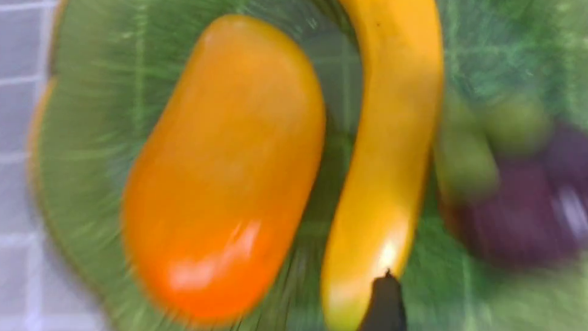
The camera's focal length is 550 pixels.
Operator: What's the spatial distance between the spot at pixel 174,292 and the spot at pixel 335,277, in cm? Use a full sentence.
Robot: The spot at pixel 335,277 lies at a distance from the spot at pixel 174,292 of about 5.9cm.
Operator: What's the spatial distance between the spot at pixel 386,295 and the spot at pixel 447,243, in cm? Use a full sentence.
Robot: The spot at pixel 447,243 lies at a distance from the spot at pixel 386,295 of about 13.8cm.
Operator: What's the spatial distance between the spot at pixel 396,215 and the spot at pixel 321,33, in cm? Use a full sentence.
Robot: The spot at pixel 321,33 lies at a distance from the spot at pixel 396,215 of about 10.2cm.
